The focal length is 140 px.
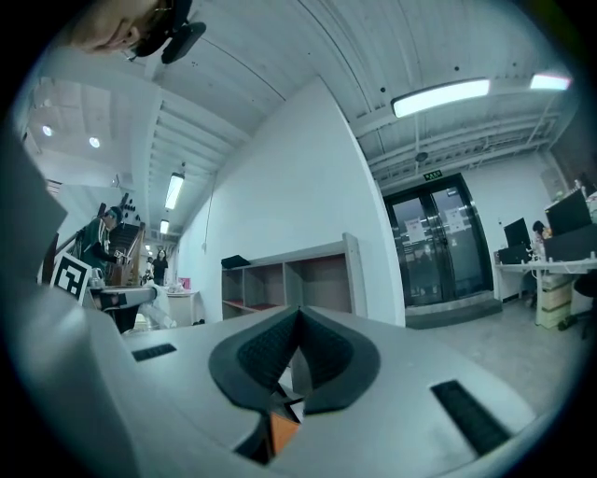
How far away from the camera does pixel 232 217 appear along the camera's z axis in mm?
1207

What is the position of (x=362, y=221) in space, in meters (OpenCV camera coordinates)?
(0.239, -0.053, 0.501)

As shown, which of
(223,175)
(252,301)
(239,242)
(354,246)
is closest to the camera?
(354,246)

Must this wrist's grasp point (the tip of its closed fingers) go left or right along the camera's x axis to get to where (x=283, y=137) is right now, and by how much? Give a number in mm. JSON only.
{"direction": "left", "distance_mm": 117}

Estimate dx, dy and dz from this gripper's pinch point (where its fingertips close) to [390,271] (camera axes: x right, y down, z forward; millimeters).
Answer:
(312, 65, 306)

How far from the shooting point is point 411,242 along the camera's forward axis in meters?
2.346

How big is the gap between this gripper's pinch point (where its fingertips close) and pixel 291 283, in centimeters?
45.1

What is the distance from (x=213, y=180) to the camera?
2034mm

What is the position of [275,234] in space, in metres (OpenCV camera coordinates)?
(-0.133, -0.006, 0.786)

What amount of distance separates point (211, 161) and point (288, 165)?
1734 mm

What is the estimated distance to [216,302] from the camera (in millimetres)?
1182

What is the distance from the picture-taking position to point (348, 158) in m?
0.580

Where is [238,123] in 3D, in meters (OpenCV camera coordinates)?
(-0.661, -1.221, 1.213)

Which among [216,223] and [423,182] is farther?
[423,182]

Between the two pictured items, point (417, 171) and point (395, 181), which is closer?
point (417, 171)

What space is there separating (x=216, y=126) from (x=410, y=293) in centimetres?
412.3

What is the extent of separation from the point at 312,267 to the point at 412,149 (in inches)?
90.07

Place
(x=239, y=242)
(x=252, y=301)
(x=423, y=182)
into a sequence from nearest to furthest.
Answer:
(x=252, y=301)
(x=239, y=242)
(x=423, y=182)

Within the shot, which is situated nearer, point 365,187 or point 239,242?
point 365,187

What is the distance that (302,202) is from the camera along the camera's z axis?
702 millimetres

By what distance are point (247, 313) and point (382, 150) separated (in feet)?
8.633

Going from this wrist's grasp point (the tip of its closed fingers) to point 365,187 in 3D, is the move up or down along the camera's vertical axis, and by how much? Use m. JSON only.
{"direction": "up", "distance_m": 0.248}

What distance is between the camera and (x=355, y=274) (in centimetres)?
39.4

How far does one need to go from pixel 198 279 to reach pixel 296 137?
2098 millimetres

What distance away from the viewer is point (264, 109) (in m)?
1.193

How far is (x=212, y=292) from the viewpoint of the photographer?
128.5cm

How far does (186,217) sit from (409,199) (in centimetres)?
557.3
